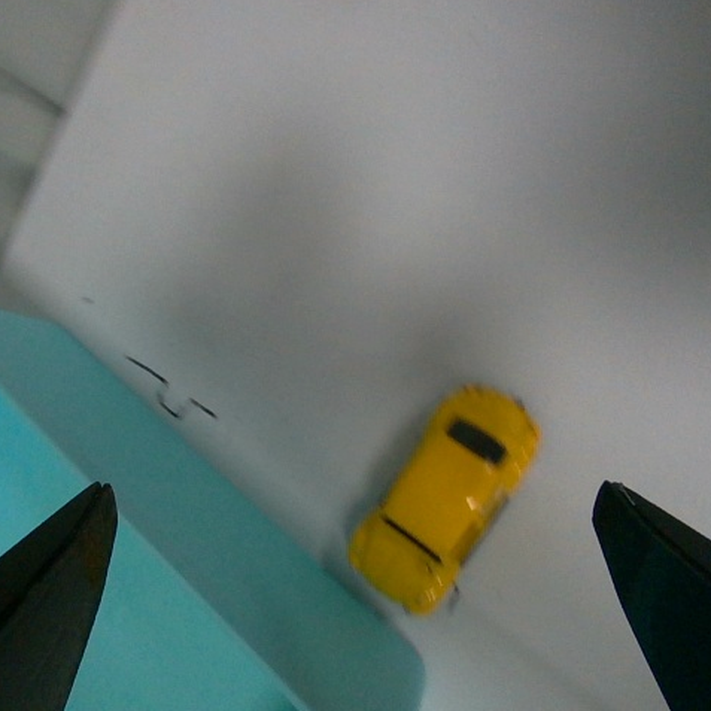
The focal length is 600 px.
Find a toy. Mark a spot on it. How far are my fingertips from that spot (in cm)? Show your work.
Where the fingertips would meet: at (343, 487), depth ≈ 10.2 cm
Toy: at (449, 495), depth ≈ 23.9 cm
Ahead = object depth - fingertip depth = 23.9 - 10.2 = 13.7 cm
Right of the fingertips ≈ 5.5 cm
Down from the fingertips ≈ 3.2 cm
Straight-line distance = √(ahead² + right² + down²) = √(13.7² + 5.5² + 3.2²) = 15.1 cm
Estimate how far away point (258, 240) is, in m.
0.329
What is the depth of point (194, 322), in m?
0.343
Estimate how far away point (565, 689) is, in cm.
25.4
